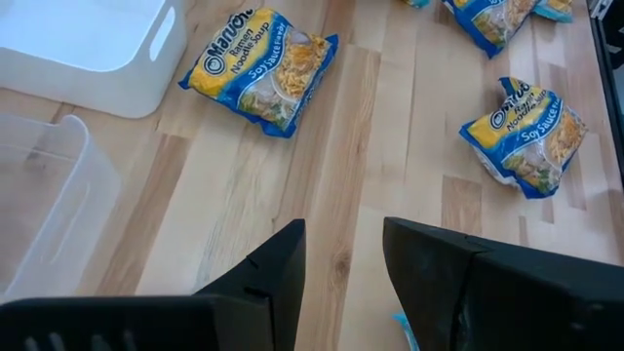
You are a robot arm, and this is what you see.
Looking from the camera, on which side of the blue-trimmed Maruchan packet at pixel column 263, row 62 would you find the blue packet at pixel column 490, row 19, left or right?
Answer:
right
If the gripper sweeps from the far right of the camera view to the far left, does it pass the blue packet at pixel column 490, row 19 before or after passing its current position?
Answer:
before
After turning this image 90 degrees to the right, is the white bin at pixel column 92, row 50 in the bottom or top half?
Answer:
top
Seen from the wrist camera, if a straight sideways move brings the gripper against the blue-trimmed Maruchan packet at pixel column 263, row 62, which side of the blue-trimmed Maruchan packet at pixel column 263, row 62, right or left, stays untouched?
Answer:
left
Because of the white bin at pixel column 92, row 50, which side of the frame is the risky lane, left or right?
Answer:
left
